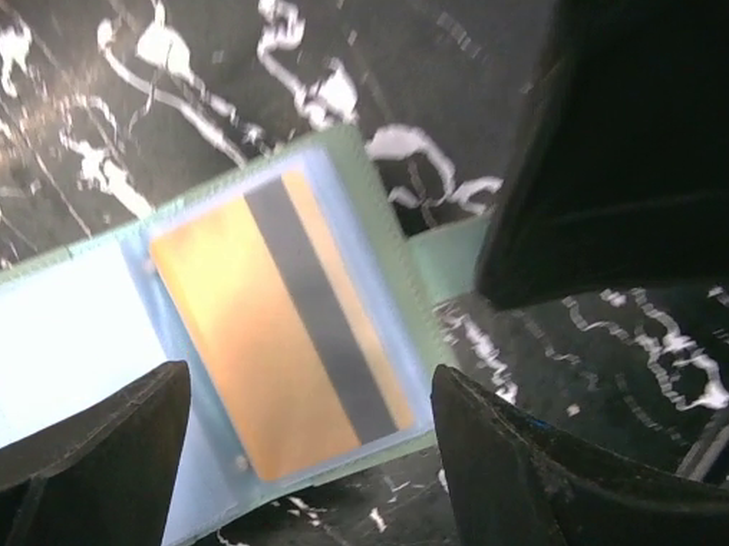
the tan-orange credit card physical width (millimetres): 51
the tan-orange credit card end-to-end length (millimetres): 84
